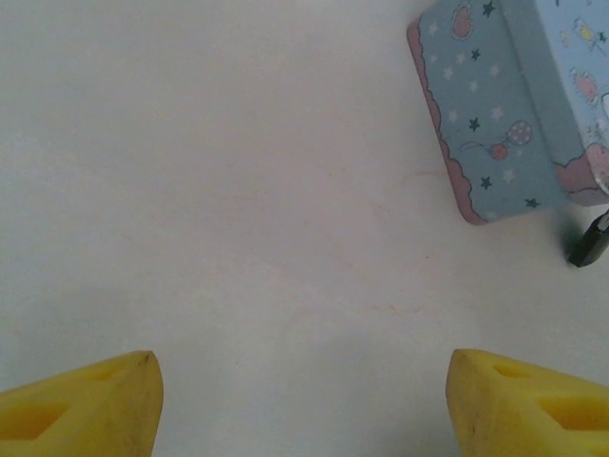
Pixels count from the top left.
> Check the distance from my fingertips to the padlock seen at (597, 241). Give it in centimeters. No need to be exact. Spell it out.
twenty-three centimetres
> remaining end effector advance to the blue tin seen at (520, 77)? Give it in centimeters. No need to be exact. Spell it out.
thirteen centimetres
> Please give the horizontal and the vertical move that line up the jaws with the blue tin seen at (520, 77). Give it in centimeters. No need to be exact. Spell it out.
ten centimetres to the right and four centimetres up
